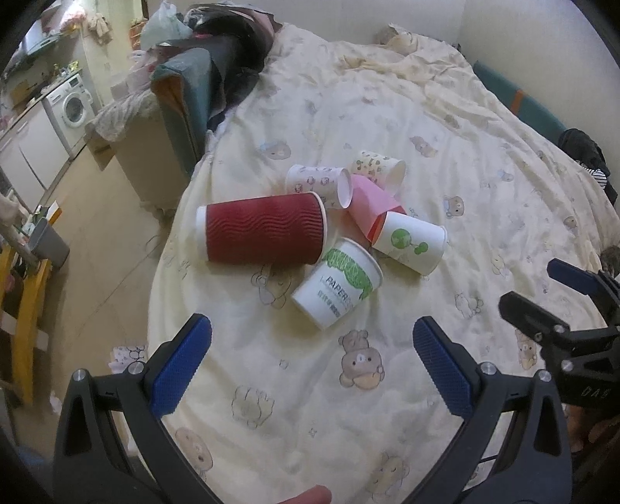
If a marble started at the green tree and rolled straight toward the right edge of the photo, would it cross the photo's centre line?
a) no b) yes
Answer: a
Seen from the camera, does reaching the large red ribbed cup @ <264, 228> from its right put the hand between the green tree and the large red ribbed cup @ <264, 228>?
a) yes b) no
Answer: a
From the camera's view, can you rule out the large red ribbed cup @ <264, 228> being to the left of the pink cup @ <368, 205>?
a) yes b) no
Answer: b
